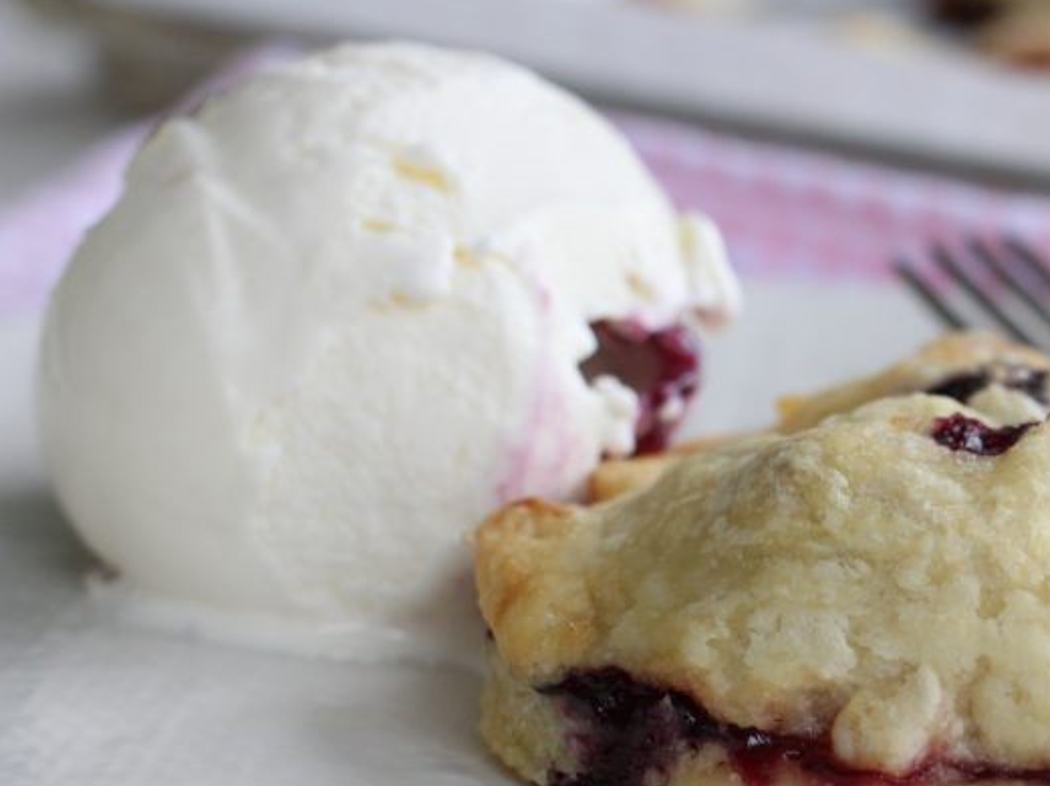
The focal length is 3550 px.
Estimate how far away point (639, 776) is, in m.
0.263
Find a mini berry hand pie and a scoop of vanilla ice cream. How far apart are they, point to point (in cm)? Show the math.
Mini berry hand pie: pixel (990, 649), depth ≈ 26.1 cm
Scoop of vanilla ice cream: pixel (355, 329), depth ≈ 29.1 cm
Offset in the image plane ≈ 5.8 cm
Depth offset = 29.1 − 26.1 = 3.0 cm
Total distance = √(offset in the image plane² + depth offset²) = √(5.8² + 3.0²) = 6.5 cm
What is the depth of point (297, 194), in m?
0.290
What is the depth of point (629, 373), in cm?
31.1
